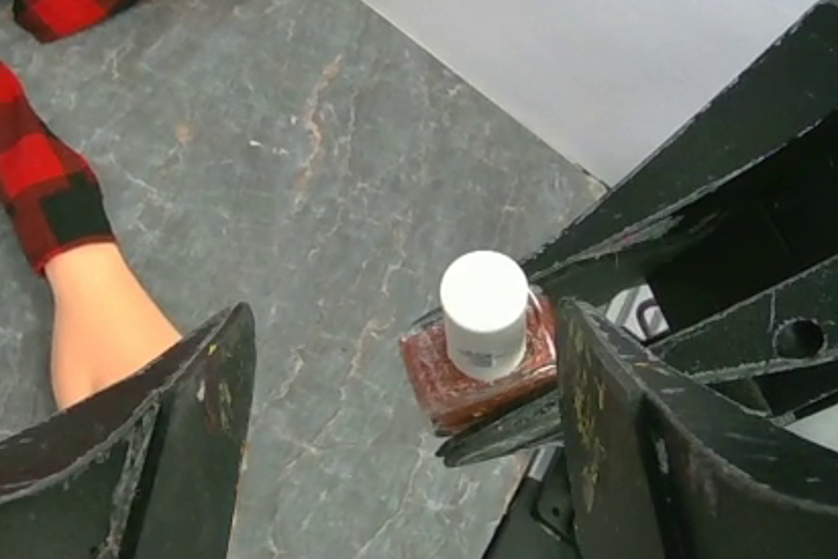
The correct sideways move for the gripper to line up with the bottle is to the right.
With respect to the fingertips, the white cap at pixel x=482, y=286 shows up on the right side of the frame.
